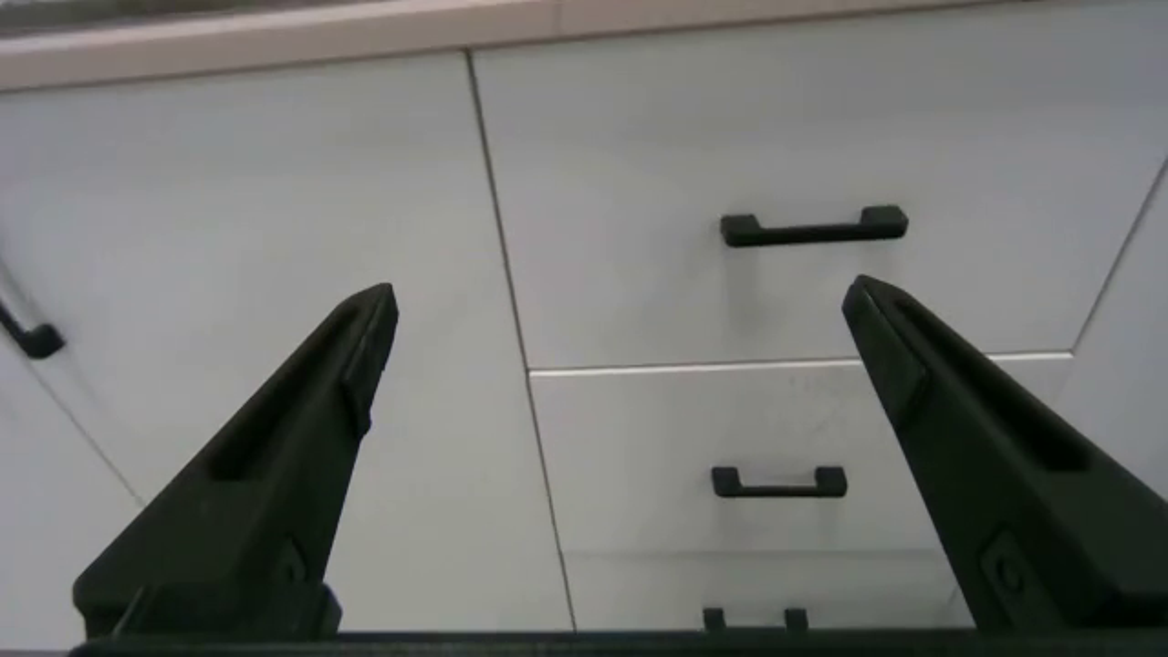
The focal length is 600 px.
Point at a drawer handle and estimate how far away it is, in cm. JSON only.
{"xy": [829, 486], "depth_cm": 46.4}
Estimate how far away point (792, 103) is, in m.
0.322
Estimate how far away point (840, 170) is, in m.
0.342
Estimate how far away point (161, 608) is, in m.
0.063
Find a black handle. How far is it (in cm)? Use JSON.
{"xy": [882, 225], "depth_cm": 34.1}
